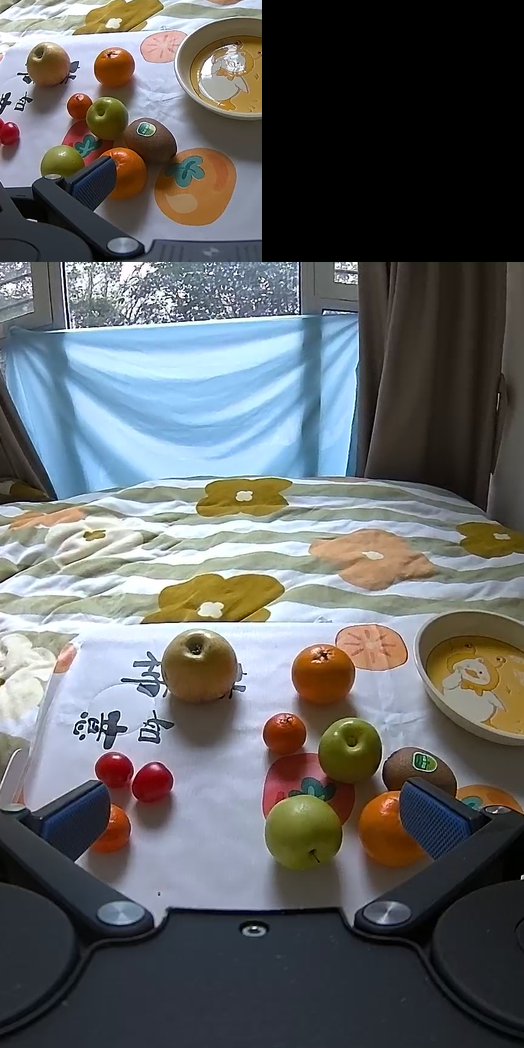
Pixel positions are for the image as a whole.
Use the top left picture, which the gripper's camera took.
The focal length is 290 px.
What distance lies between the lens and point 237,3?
78.3 cm

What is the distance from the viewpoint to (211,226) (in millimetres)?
296

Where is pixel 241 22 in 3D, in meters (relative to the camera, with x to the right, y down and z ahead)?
(0.169, -0.169, 0.422)

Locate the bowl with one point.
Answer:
(185, 78)

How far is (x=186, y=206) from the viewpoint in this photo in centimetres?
31.5

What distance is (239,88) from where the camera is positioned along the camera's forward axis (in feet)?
1.24

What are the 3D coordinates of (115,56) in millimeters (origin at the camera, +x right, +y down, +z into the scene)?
(-24, -103, 413)

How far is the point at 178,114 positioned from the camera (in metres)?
0.39

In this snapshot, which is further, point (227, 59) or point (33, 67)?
point (33, 67)

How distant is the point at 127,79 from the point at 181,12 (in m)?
0.48

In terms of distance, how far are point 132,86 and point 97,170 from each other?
0.32 meters

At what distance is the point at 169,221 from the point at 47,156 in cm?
15.5

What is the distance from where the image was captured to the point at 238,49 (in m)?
0.42

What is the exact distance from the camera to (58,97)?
0.46m

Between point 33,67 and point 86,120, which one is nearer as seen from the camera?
point 86,120

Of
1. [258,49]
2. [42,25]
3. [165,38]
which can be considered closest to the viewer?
[258,49]

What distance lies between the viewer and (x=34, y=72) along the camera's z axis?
448mm

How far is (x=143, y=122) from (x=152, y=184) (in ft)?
0.24
